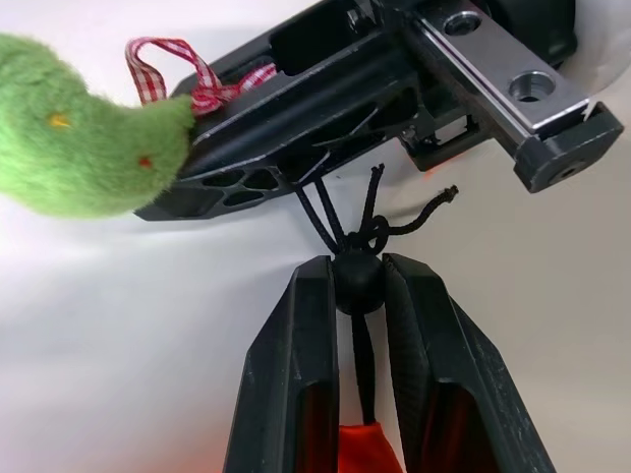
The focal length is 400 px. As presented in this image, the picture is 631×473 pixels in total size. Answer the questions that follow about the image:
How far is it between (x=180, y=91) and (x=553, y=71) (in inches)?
3.33

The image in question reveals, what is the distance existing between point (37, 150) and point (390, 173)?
93 mm

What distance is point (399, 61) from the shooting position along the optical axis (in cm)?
8.7

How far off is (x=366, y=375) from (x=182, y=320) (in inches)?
1.91

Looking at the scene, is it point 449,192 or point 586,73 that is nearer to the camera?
point 586,73

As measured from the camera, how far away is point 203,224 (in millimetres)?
119

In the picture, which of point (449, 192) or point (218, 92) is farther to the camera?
point (449, 192)

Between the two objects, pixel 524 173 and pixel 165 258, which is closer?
pixel 524 173

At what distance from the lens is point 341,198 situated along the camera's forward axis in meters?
0.12

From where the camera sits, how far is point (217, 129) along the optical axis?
0.09 meters

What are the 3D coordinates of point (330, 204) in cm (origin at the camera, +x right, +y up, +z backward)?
(0.4, 0.9, -11.6)

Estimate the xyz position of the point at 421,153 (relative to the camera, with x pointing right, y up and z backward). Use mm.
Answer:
(29, 23, -110)

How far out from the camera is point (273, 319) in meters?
0.07

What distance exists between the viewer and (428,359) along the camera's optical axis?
0.207 ft

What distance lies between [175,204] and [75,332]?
0.04 m

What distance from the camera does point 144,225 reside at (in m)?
0.12

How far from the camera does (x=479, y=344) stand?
0.219 ft

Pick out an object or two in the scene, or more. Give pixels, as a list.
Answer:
- black cord bead [358,281]
